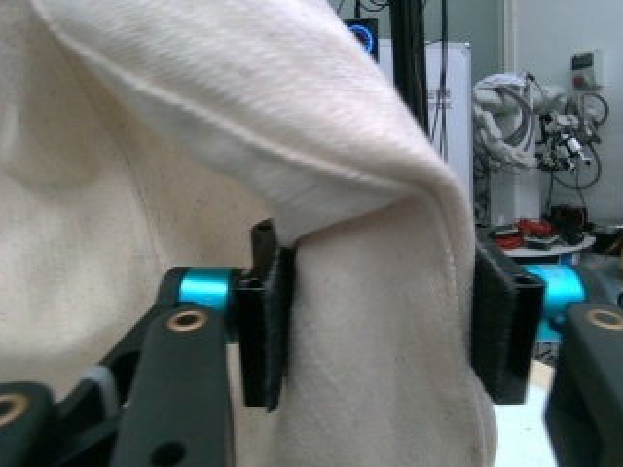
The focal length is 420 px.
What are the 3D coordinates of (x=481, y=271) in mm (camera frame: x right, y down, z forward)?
(36, 8, 87)

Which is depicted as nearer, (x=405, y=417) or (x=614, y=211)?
(x=405, y=417)

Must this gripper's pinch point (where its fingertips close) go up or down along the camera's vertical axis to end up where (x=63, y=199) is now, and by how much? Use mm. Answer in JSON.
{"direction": "up", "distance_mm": 20}

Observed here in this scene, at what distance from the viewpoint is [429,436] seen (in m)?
0.095

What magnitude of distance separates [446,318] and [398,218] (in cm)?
2.3

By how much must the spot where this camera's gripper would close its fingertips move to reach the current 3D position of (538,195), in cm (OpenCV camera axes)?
(157.5, -27.2, 278.3)

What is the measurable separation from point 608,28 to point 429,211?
3.680 metres

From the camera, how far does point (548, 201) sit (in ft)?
10.549

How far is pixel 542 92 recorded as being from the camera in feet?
9.508

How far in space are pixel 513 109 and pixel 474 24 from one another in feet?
3.252

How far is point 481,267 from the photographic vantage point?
87 millimetres

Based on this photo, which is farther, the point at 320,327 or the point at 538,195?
the point at 538,195

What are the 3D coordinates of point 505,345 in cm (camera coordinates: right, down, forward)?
(3.7, 2.2, 8.0)

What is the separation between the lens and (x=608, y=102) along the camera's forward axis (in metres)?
2.881

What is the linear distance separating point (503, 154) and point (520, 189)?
32.8cm

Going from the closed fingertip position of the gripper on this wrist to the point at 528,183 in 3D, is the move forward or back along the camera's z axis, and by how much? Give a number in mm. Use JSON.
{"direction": "forward", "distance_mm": 2712}

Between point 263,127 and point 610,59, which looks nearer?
point 263,127

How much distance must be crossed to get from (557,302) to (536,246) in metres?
2.962

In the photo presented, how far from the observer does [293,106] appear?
8.3cm

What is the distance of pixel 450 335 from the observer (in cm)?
8.9

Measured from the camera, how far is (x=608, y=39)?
2.829 meters

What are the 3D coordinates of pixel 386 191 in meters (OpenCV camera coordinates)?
(0.015, -0.008, 0.085)

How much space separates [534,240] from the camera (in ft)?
8.872

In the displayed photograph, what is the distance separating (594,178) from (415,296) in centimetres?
360.5

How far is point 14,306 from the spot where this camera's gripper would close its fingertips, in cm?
13.8
